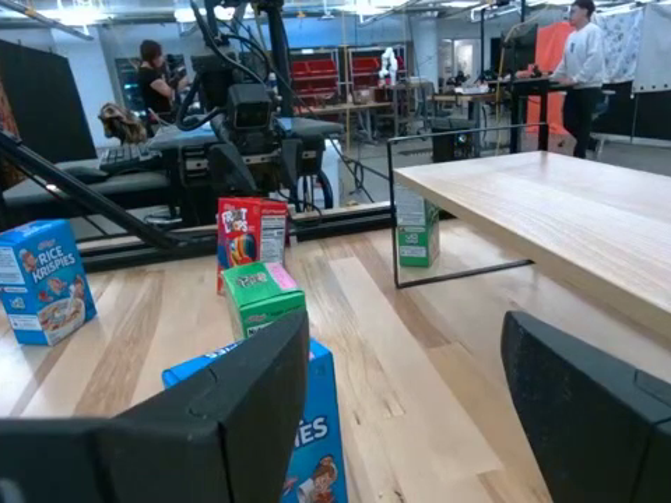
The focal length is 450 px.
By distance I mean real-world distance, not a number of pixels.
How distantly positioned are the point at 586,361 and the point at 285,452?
5.7 cm

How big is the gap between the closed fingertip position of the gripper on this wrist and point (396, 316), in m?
0.367

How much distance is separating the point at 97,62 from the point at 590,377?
15.213 feet

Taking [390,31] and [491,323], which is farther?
[390,31]

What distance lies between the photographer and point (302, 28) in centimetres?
380.8

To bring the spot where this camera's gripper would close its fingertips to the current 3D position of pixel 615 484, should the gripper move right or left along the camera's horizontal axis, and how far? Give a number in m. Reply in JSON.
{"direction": "right", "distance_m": 0.023}

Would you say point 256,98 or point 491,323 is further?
point 256,98

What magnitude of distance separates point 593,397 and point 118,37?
4.359 m

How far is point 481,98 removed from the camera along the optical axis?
3.689 metres

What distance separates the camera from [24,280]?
1.543 ft

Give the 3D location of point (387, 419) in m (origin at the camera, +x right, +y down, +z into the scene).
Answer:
(0.039, 0.125, 0.331)

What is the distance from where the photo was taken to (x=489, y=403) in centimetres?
33.6

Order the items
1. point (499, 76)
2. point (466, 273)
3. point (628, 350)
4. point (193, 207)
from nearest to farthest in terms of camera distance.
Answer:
point (628, 350) → point (466, 273) → point (193, 207) → point (499, 76)

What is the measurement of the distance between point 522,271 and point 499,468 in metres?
0.311

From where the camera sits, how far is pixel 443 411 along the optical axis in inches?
13.06

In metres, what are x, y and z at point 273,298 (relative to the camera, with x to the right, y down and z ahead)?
(-0.039, 0.030, 0.295)

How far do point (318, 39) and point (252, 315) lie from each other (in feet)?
13.109

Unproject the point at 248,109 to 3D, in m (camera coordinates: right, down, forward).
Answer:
(-0.103, -0.170, 0.549)

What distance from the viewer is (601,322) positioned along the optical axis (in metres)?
0.420

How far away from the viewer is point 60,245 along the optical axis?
0.512 m

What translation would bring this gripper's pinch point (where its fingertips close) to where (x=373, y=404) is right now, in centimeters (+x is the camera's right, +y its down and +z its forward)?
(1.2, 10.0, 24.0)

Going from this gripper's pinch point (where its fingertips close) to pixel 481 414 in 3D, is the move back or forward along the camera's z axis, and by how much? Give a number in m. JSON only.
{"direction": "forward", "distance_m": 0.218}

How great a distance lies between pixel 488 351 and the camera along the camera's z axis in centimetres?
39.6

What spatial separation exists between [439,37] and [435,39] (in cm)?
4.2

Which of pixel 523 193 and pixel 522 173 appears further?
pixel 522 173

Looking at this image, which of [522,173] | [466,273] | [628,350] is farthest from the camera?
[466,273]

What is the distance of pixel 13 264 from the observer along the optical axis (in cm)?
47.0
